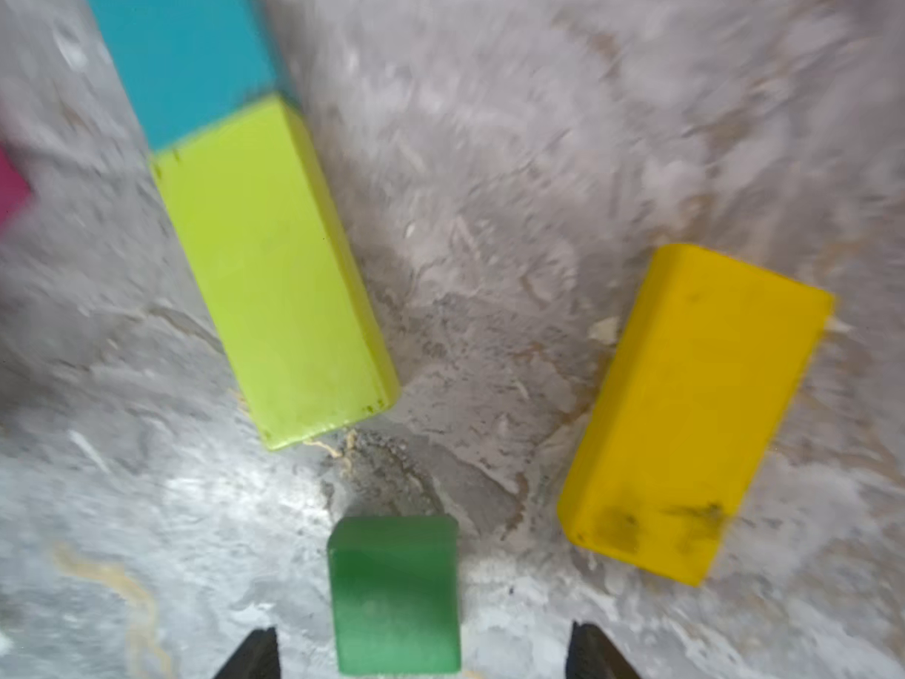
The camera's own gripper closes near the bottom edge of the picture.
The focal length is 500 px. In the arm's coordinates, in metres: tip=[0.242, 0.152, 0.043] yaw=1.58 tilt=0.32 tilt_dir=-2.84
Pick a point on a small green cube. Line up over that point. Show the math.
Small green cube: pixel (396, 597)
Where the gripper would land: (438, 612)
Gap right in the picture ~ -0.010 m
Gap up in the picture ~ 0.002 m
Picture right, in the arm's axes = (cos(yaw), sin(yaw)) = (cos(1.58), sin(1.58)) = (-0.009, 1.000)
Picture up, in the arm's axes = (-sin(yaw), cos(yaw)) = (-1.000, -0.009)
Move = gap right * picture right + gap up * picture up = -0.010 * (-0.009, 1.000) + 0.002 * (-1.000, -0.009) = (-0.002, -0.010) m
Goal = tip + move = (0.242, 0.152) + (-0.002, -0.010) = (0.240, 0.142) m
Distance to move = sqrt((-0.002)**2 + (-0.010)**2) = 0.010 m
Lined up before the move (within 0.02 m)? 0.010 < 0.02, so yes
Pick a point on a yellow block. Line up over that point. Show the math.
Yellow block: pixel (694, 408)
Where the gripper would land: (438, 612)
Gap right in the picture ~ 0.050 m
Gap up in the picture ~ 0.043 m
Picture right, in the arm's axes = (cos(yaw), sin(yaw)) = (cos(1.58), sin(1.58)) = (-0.009, 1.000)
Picture up, in the arm's axes = (-sin(yaw), cos(yaw)) = (-1.000, -0.009)
Move = gap right * picture right + gap up * picture up = 0.050 * (-0.009, 1.000) + 0.043 * (-1.000, -0.009) = (-0.043, 0.050) m
Goal = tip + move = (0.242, 0.152) + (-0.043, 0.050) = (0.199, 0.202) m
Distance to move = sqrt((-0.043)**2 + 0.050**2) = 0.066 m
Lined up before the move (within 0.02 m)? 0.066 >= 0.02, so no
